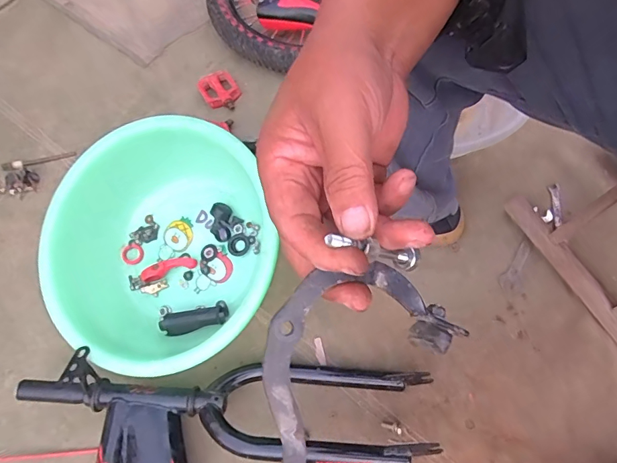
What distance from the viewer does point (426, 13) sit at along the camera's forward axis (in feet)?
0.817

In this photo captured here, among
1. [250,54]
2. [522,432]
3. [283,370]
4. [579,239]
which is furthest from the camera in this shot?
[250,54]

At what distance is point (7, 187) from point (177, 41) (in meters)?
0.465

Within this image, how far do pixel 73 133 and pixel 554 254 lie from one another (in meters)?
0.925

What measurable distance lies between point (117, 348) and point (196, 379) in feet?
0.401

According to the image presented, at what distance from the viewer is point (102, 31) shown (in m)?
1.064

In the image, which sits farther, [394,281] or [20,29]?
[20,29]

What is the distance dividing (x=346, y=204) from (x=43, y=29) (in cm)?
121.7

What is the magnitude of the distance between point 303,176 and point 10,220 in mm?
824

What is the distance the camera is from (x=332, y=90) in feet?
0.663

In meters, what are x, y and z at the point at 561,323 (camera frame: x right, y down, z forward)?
(0.379, 0.137, 0.633)

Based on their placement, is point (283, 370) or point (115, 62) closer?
point (283, 370)

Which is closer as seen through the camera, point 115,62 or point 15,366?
point 15,366

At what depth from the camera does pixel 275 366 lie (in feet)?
0.673

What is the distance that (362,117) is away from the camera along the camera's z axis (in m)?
0.202

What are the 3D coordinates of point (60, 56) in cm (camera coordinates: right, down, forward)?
(-59.4, -42.1, 107.7)

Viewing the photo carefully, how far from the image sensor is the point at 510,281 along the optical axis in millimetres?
672

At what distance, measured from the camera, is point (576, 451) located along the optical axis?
571 mm

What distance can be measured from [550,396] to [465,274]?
0.683 ft

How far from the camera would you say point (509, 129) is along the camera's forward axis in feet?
2.193

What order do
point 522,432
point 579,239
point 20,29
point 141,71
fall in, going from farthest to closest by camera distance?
point 20,29 > point 141,71 > point 579,239 > point 522,432

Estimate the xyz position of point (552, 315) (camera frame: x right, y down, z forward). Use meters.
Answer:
(0.369, 0.126, 0.639)

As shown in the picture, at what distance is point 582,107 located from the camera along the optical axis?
36.3 centimetres
